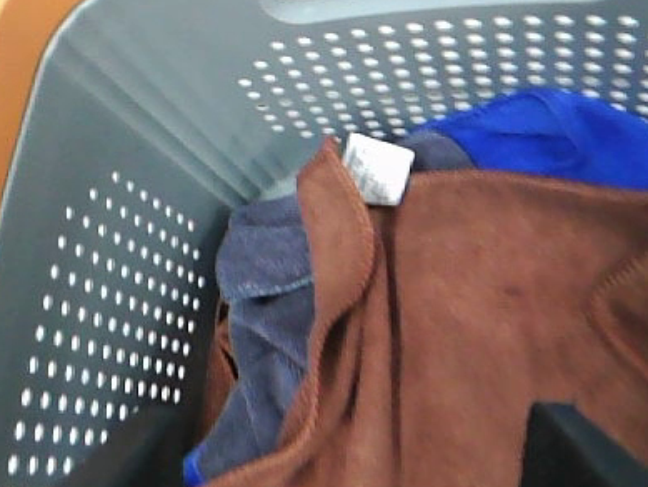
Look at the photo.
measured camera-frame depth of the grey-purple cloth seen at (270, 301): 0.328 metres
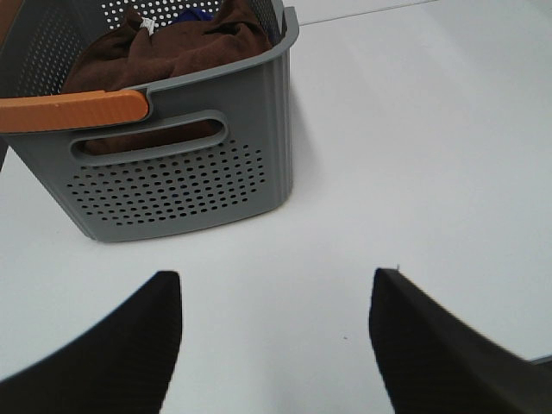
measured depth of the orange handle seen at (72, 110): 0.295 metres
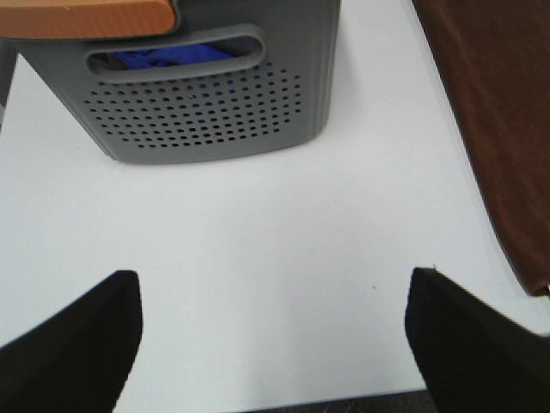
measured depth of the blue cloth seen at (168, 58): 0.305 metres
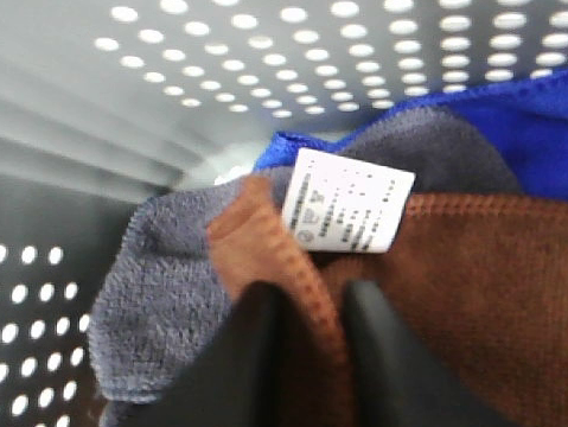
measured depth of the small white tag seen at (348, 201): 0.130 metres
